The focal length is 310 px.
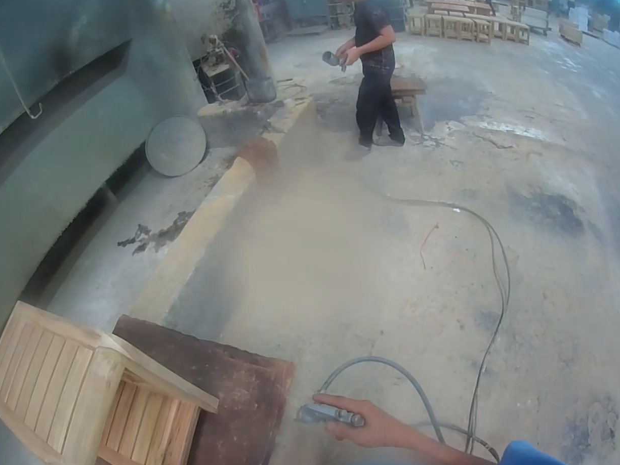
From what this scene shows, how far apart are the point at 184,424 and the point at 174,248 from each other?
3.047ft

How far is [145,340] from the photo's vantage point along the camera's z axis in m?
0.958

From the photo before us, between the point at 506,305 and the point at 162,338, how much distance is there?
165.3cm

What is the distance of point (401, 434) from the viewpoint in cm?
37.2

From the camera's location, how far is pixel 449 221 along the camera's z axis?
1.892 m

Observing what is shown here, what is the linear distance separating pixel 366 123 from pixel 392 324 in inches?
61.85

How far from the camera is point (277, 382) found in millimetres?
794

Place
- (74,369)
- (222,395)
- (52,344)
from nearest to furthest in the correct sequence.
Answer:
(74,369), (52,344), (222,395)

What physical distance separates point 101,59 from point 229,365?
7.919ft

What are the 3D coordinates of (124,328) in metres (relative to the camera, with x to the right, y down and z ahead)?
(-0.713, 0.365, 1.005)

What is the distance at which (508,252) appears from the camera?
1.634 meters

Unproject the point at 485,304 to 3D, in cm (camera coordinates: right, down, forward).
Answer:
(96.5, 38.3, 147.7)

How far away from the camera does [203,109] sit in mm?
2680

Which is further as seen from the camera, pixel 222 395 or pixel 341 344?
pixel 341 344

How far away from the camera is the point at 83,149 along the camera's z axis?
6.379 feet

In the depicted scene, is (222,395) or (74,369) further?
(222,395)

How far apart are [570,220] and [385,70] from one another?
177.1cm

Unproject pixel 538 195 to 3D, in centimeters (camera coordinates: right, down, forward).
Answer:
(177.5, -30.6, 192.4)

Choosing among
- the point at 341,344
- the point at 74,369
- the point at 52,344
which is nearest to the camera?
the point at 74,369

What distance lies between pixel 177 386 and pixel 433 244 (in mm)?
1605

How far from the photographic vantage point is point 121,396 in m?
0.688

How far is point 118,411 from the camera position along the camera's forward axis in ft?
2.161
